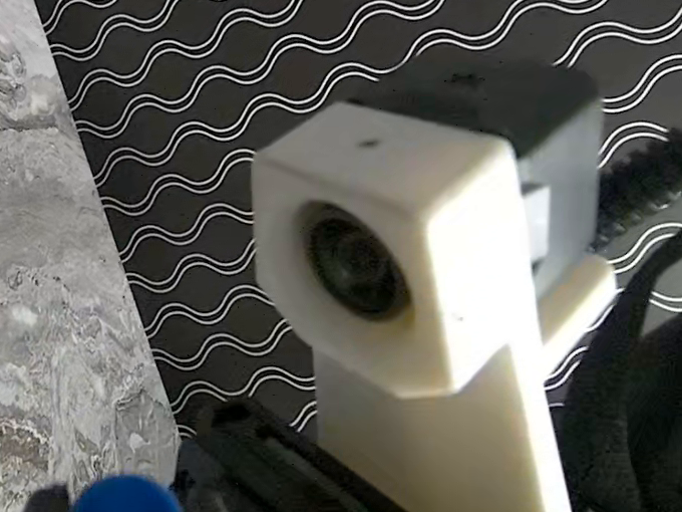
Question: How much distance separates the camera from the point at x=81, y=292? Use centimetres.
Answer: 54.3 centimeters

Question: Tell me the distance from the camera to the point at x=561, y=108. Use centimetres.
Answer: 11.3 centimeters

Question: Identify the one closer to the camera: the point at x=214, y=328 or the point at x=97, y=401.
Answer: The point at x=97, y=401

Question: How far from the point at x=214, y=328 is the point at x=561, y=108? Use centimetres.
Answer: 62.0 centimeters

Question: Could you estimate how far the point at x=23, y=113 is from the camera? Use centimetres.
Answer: 50.7 centimeters

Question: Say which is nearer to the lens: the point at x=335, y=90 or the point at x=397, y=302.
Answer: The point at x=397, y=302

